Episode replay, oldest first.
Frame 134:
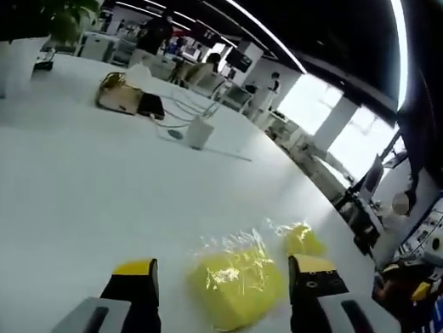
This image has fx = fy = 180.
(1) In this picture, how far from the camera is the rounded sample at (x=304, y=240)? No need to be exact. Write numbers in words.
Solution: twenty-six centimetres
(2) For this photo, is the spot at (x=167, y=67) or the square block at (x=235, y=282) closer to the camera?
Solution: the square block at (x=235, y=282)
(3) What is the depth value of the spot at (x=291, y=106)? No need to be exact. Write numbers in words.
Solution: five hundred twenty-four centimetres
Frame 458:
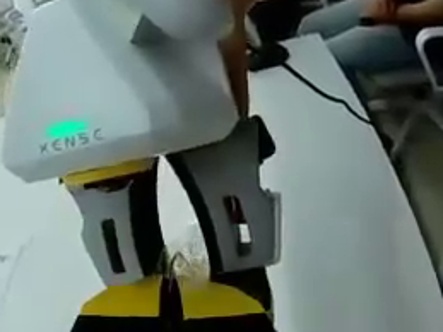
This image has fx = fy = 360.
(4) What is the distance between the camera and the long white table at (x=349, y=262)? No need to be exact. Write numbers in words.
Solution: thirty-nine centimetres
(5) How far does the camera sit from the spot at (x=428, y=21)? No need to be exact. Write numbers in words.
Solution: ninety-two centimetres
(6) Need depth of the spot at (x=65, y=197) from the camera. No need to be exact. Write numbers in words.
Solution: fifty-nine centimetres
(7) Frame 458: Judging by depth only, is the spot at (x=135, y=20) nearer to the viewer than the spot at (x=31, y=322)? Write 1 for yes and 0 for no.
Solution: 1
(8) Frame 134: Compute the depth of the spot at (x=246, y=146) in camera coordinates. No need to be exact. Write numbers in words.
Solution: sixty-five centimetres
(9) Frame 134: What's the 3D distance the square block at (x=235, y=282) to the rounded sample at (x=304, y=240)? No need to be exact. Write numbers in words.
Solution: eighteen centimetres
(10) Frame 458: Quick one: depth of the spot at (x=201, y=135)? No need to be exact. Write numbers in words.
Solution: ten centimetres
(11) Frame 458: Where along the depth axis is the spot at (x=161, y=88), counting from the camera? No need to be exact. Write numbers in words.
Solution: nine centimetres
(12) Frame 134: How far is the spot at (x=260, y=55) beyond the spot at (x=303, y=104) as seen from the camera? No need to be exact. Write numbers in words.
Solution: one hundred centimetres
